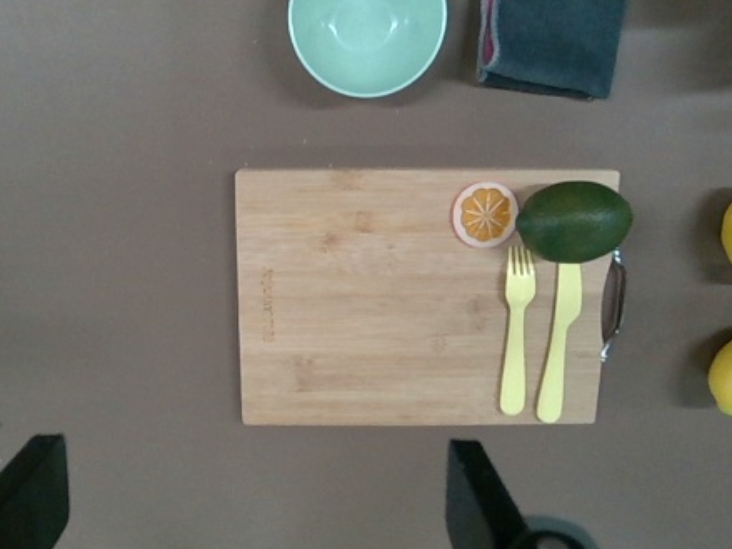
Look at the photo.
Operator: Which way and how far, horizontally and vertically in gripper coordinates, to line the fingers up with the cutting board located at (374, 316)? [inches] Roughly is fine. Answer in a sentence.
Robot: The in-plane displacement from the gripper axis to the cutting board located at (374, 316) amounts to 3 inches right and 3 inches down.
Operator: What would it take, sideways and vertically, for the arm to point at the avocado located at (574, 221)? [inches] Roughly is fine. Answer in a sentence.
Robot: Centering the claw on the avocado located at (574, 221) means moving it 9 inches right and 1 inch up.
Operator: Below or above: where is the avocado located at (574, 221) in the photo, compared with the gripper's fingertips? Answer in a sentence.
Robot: In the photo, the avocado located at (574, 221) is above the gripper's fingertips.
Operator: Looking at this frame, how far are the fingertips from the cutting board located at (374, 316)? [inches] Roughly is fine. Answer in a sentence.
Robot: The Euclidean distance from the gripper fingertips to the cutting board located at (374, 316) is 17 inches.
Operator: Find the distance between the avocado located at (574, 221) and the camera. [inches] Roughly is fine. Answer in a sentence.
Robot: The avocado located at (574, 221) has a depth from the camera of 20 inches.
